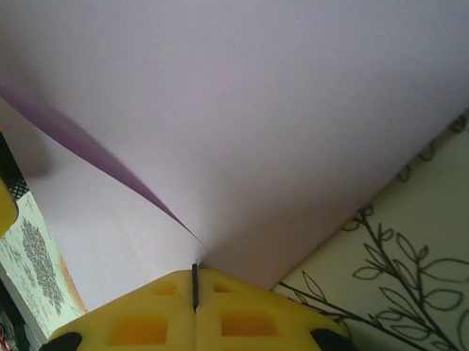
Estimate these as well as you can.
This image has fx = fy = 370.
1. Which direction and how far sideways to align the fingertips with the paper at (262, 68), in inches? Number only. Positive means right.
+0.4
